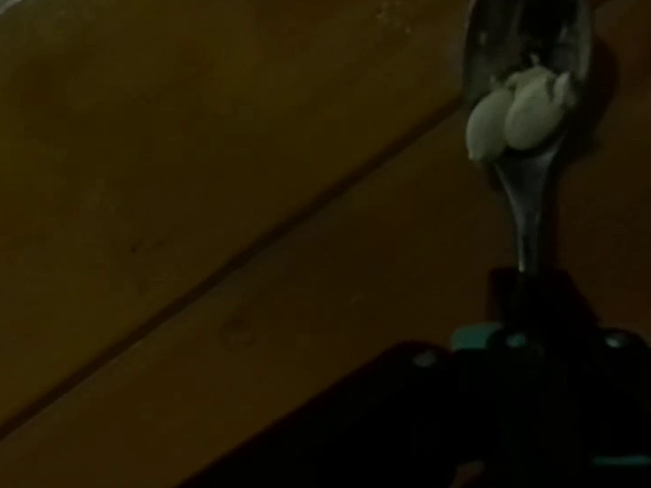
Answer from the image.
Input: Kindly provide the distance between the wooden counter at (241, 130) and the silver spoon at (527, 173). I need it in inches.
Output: approx 2.8 inches
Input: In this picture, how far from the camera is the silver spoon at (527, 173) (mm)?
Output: Roughly 161 millimetres from the viewpoint.
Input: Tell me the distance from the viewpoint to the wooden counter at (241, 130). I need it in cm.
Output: It's roughly 16.7 centimetres from the lens.
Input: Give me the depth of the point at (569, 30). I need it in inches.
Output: About 6.2 inches from the camera.
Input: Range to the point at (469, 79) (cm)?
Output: I'd say 16.3 centimetres.
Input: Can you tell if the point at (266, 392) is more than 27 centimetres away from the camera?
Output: No
